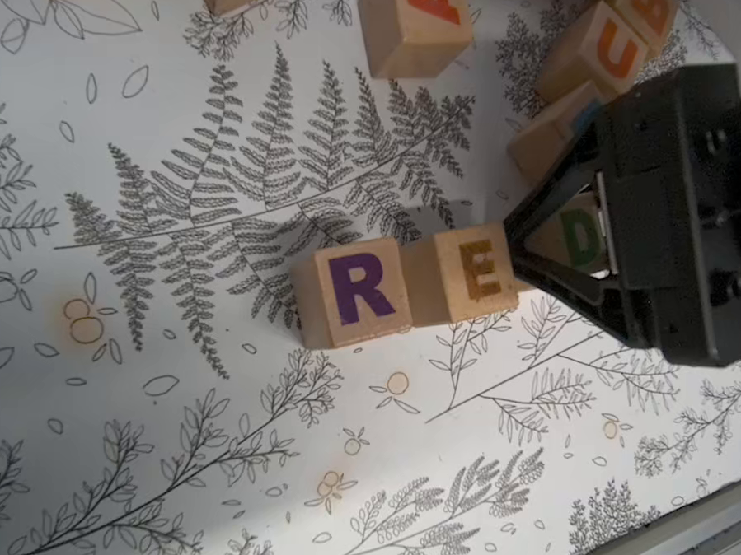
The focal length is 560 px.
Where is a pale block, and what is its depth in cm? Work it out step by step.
Pixel: (416, 23)
Edge pixels: (361, 25), (468, 6)
Size in pixels = sqrt((468 - 361)**2 + (25 - 6)**2) = 109 px
Actual size ~ 4.0 cm
Depth = focal length * actual size / size in pixels = 560 * 4.0 / 109 = 20.6 cm
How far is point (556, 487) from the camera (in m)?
0.24
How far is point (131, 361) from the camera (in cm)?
17.4
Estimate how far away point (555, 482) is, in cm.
23.6
